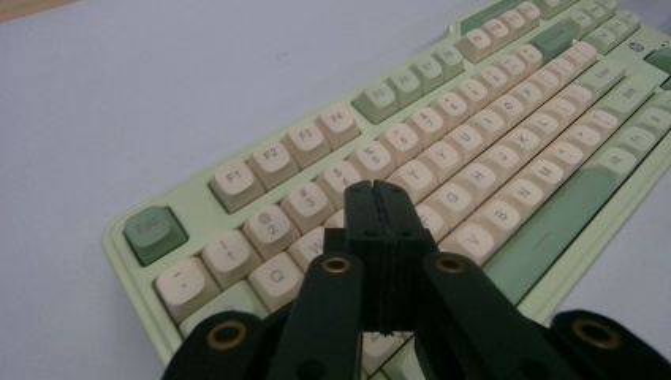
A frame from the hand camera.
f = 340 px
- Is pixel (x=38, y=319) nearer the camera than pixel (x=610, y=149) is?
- yep
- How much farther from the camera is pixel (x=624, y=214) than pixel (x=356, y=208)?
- Around 7.0 cm deeper.
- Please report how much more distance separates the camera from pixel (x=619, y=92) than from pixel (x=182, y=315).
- Around 7.7 cm deeper.
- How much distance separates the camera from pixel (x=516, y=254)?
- It's about 13.8 cm away.
